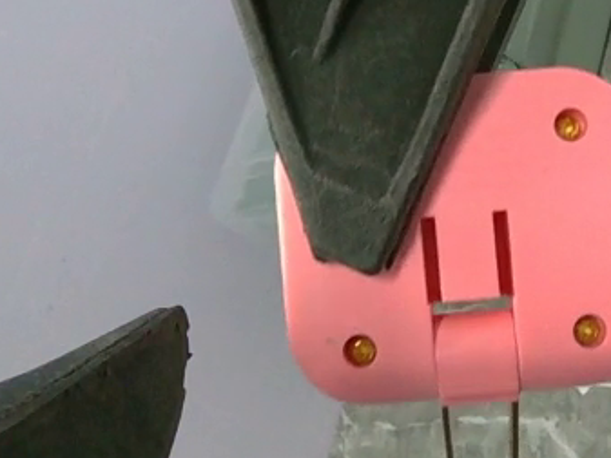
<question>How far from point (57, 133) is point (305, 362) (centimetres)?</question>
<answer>A string stretched from point (305, 362) to point (57, 133) would measure 56.3 cm.</answer>
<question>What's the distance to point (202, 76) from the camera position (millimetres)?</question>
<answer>From the viewpoint of this photo, point (202, 76) is 722 mm away.</answer>
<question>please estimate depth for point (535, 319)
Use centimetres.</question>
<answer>Relative to the camera, point (535, 319) sits at a depth of 12.9 cm.</answer>
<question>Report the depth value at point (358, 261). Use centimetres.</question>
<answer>Looking through the camera, point (358, 261) is about 13.2 cm away.</answer>
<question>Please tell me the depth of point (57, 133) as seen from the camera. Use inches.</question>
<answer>Relative to the camera, point (57, 133) sits at a depth of 25.9 in.</answer>
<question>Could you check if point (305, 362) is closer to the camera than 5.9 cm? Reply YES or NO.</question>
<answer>NO</answer>
